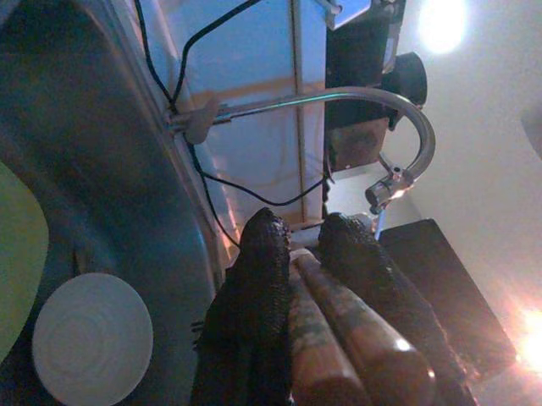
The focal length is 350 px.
How far is the curved tap located at (373, 94) from me, looking through this camera?
around 18.6 inches
is pixel (289, 180) nearer to camera compared to pixel (242, 342)
Reply YES or NO.
NO
How far is pixel (281, 42) from where the picture was taken?
around 17.3 inches
What's the as-the-crow-flies distance from pixel (281, 42) to the curved tap located at (373, 94)?
around 5.6 inches
is pixel (68, 258) more distant from the lens than pixel (139, 68)
Reply YES or NO.
YES
checking depth order, pixel (270, 292) or pixel (64, 296) nearer the camera?
pixel (270, 292)
Please give distance of pixel (242, 342) from pixel (139, 68).
around 15.2 inches
I'm wondering how far pixel (64, 296) is from pixel (68, 258).
around 2.3 inches
